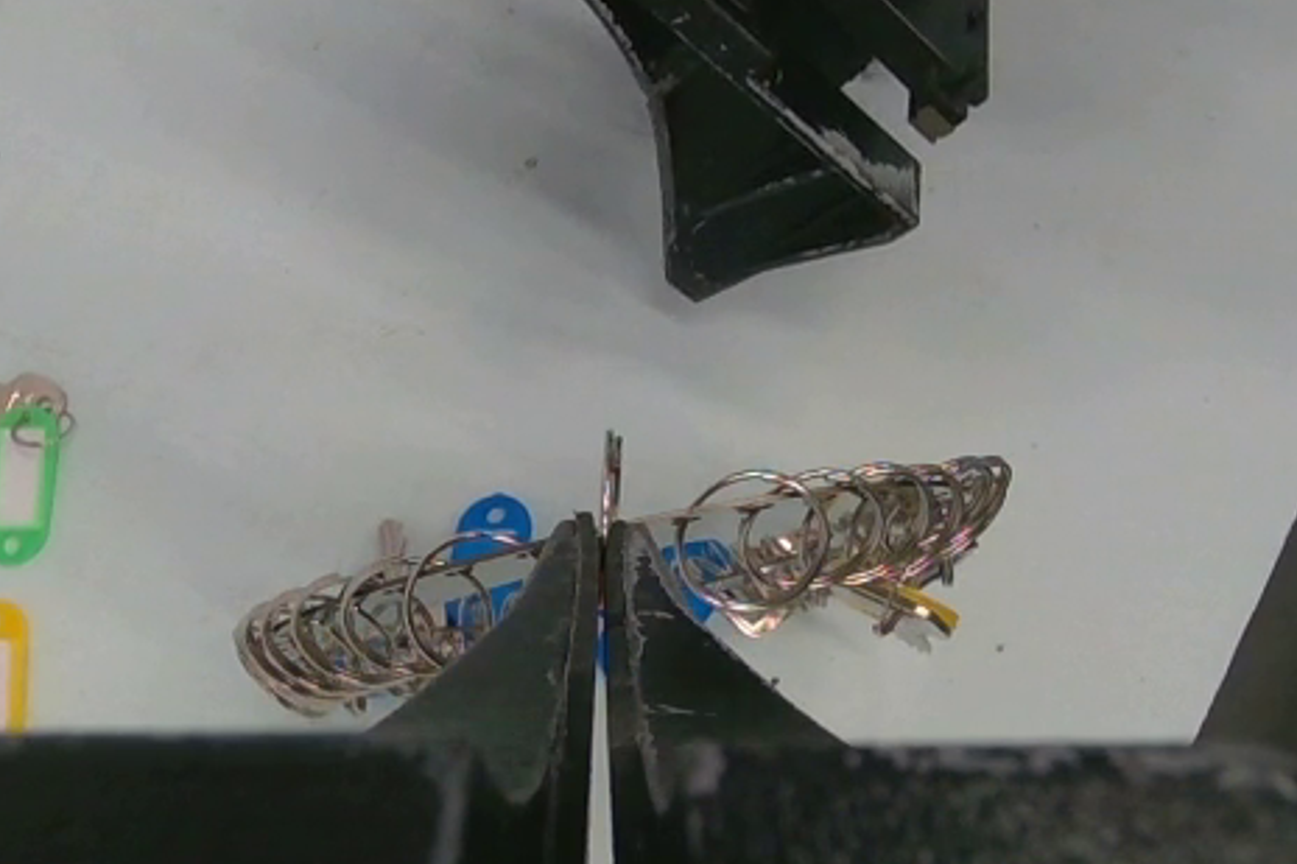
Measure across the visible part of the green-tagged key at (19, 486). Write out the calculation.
True size ≈ 5.1 cm
Edge pixels: (11, 564), (28, 400)
Size in the image = √((28 - 11)² + (564 - 400)²) = 165 px
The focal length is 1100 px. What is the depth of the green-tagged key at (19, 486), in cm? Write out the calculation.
Distance = focal length × true size / size in the image = 1100 × 5.1 / 165 = 34.0 cm
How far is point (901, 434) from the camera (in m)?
0.319
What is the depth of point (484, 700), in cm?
8.7
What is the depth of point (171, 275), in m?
0.349
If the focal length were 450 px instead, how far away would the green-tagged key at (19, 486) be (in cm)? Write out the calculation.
Distance = focal length × true size / size in the image = 450 × 5.1 / 165 = 13.9 cm
